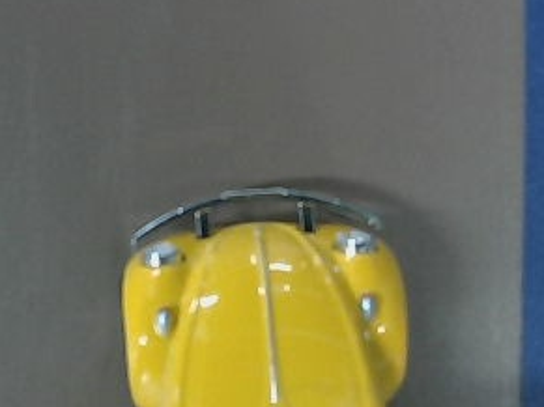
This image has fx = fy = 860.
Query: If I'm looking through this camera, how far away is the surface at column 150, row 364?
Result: It's 14.2 centimetres away.
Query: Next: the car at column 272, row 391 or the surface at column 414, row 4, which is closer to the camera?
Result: The car at column 272, row 391 is closer.
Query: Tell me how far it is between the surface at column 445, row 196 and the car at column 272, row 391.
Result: Looks like 5.8 centimetres.
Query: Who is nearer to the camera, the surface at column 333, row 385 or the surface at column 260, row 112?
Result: the surface at column 333, row 385
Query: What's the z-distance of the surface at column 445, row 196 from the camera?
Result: 16.9 centimetres or so.
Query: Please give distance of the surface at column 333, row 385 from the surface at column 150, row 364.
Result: Somewhere around 3.1 centimetres.
